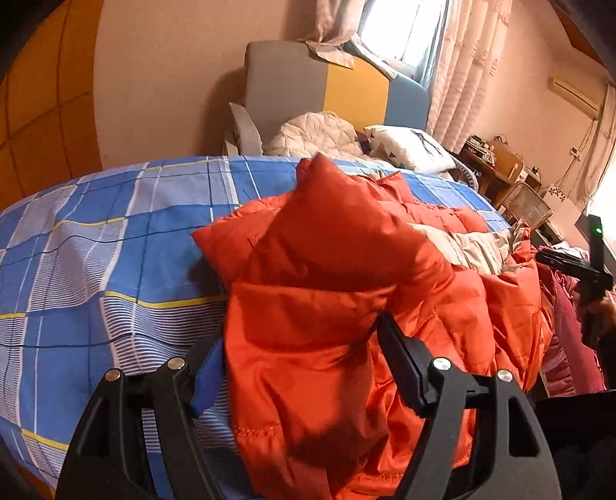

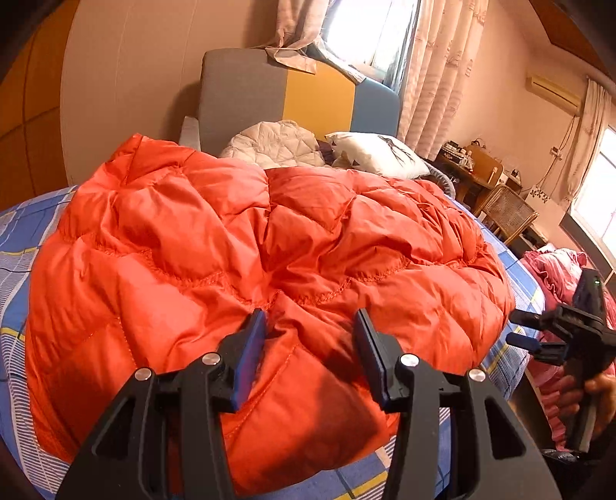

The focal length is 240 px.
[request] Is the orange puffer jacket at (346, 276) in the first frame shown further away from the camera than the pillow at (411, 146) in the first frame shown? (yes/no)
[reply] no
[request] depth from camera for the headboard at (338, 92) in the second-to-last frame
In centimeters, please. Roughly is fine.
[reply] The camera is separated from the headboard at (338, 92) in the second-to-last frame by 92 centimeters.
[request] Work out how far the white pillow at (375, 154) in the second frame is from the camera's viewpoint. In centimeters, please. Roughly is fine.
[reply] Seen from the camera, the white pillow at (375, 154) in the second frame lies at a depth of 80 centimeters.
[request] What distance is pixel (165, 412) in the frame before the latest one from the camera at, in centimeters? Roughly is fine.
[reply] The distance from the camera to pixel (165, 412) in the frame before the latest one is 5 centimeters.
